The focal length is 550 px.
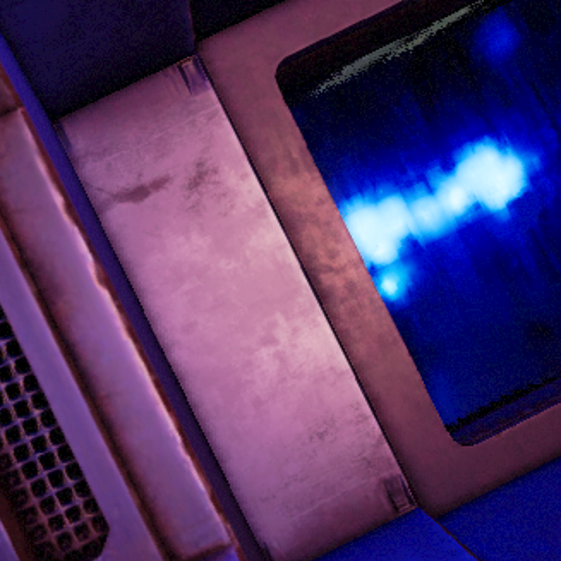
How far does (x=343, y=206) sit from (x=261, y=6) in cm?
56

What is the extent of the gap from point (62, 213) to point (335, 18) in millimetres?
1129

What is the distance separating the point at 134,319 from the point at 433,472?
957mm

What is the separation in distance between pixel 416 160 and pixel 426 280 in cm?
36

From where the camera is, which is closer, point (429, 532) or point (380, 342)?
point (429, 532)

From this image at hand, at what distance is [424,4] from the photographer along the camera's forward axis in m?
1.74

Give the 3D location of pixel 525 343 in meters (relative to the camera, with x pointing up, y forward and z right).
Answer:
(-0.21, 1.71, 0.71)

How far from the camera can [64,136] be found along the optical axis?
4.38 ft

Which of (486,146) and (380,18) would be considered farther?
(486,146)

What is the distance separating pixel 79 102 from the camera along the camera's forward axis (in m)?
1.34

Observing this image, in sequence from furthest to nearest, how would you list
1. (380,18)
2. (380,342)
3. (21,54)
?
(380,18) → (380,342) → (21,54)

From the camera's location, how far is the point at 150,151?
1.35 metres

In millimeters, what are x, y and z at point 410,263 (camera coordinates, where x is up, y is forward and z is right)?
(31, 1706, 371)

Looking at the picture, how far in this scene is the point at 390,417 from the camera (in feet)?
4.69

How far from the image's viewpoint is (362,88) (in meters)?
1.79

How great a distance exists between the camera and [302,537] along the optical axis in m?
1.23

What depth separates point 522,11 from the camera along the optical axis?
1898 millimetres

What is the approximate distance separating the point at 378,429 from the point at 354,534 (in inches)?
10.0

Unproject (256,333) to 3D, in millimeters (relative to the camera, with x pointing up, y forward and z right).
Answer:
(-135, 1305, -63)

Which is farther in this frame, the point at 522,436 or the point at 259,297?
the point at 522,436

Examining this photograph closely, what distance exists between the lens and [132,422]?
0.70 meters

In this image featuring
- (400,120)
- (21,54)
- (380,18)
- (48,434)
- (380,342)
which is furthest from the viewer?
(400,120)

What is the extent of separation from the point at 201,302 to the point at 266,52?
71 cm
